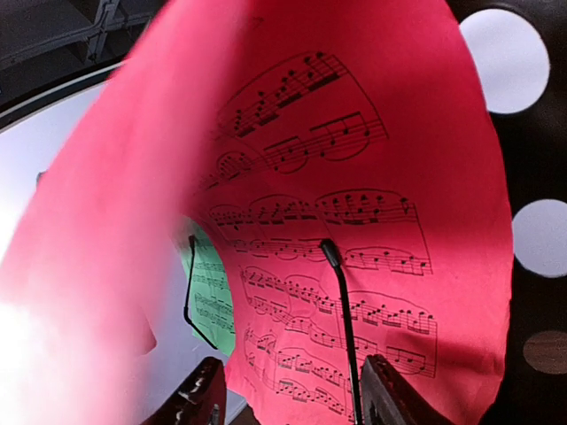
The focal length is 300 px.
In camera coordinates, the surface at 390,402 has a depth of 6.3 centimetres.
The camera sees the surface at 174,374 at a depth of 65.9 centimetres.
From the lens, the surface at 330,331 is about 14.1 centimetres away.
Looking through the camera, the surface at 376,324 is about 11.8 centimetres away.
